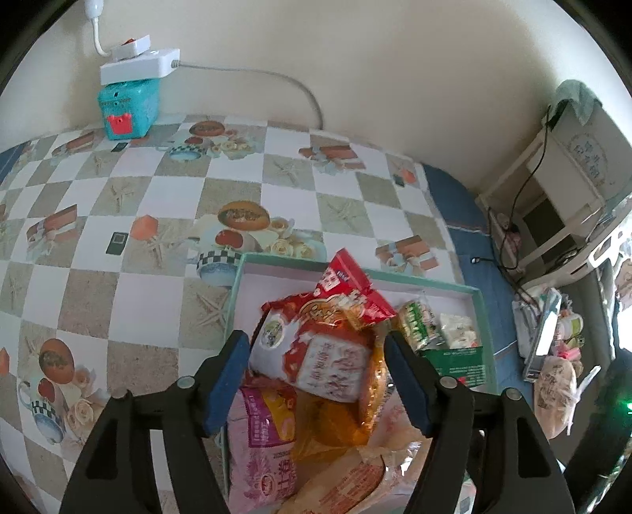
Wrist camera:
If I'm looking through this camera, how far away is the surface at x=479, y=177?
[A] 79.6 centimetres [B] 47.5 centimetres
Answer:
B
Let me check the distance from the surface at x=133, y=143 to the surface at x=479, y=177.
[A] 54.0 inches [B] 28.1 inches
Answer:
B
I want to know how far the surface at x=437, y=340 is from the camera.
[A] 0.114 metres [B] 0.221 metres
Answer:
B
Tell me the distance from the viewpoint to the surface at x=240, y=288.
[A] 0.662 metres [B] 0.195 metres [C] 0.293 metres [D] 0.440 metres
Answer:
B
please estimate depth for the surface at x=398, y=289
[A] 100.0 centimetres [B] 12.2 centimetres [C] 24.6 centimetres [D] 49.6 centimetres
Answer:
C
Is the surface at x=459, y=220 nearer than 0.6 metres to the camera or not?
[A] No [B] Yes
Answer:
B
